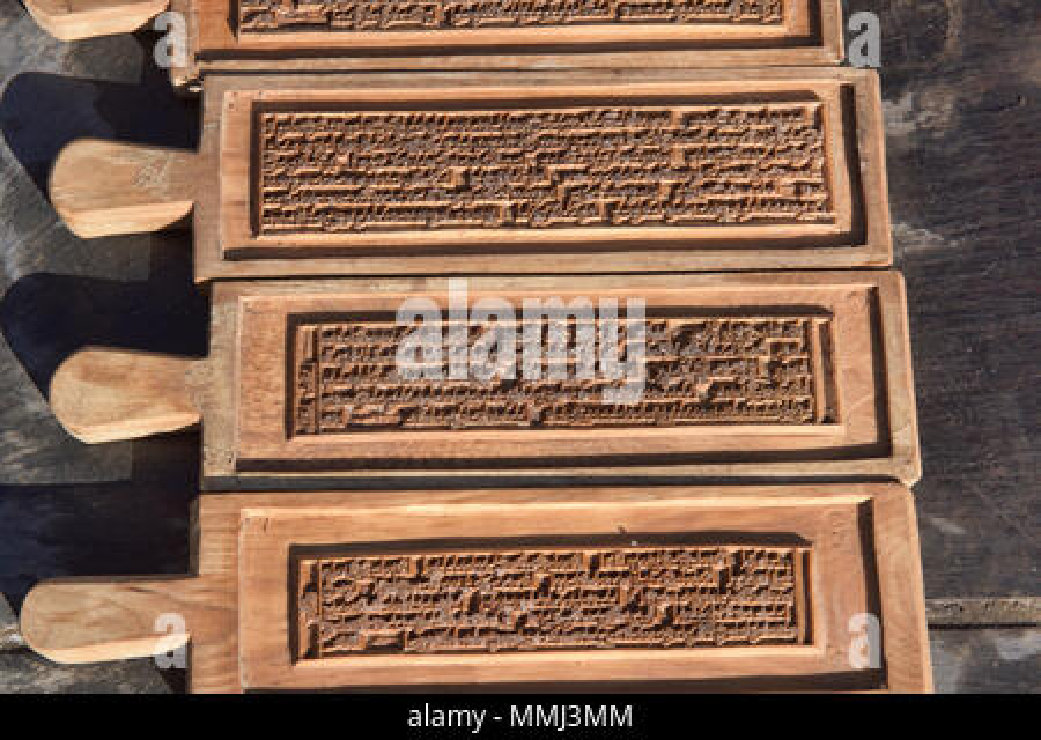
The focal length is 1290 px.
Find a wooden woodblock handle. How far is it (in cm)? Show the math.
Location: (112, 618)
Edge pixels: (21, 625), (204, 609)
Apparent size = √((204 - 21)² + (625 - 609)²) = 184 px
Real size ≈ 7.5 cm
Depth = focal length · real size / apparent size = 1290 · 7.5 / 184 = 52.6 cm
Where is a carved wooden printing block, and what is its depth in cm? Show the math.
Location: (523, 588)
Edge pixels: (24, 609), (919, 581)
Apparent size = √((919 - 24)² + (609 - 581)²) = 895 px
Real size ≈ 37.2 cm
Depth = focal length · real size / apparent size = 1290 · 37.2 / 895 = 53.6 cm
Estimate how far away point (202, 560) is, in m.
0.53
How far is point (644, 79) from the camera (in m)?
0.57
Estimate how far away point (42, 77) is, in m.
0.59
